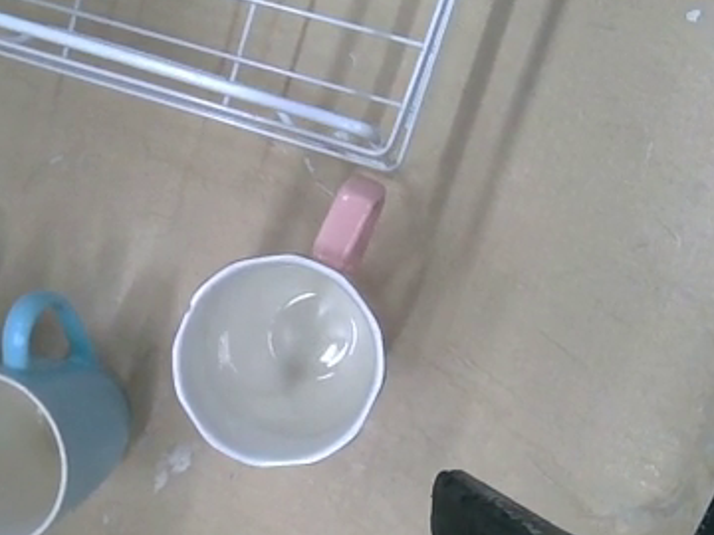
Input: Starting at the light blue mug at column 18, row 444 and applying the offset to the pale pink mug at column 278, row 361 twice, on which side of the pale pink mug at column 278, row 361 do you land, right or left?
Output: right
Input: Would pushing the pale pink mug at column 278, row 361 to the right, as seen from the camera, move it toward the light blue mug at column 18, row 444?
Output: no
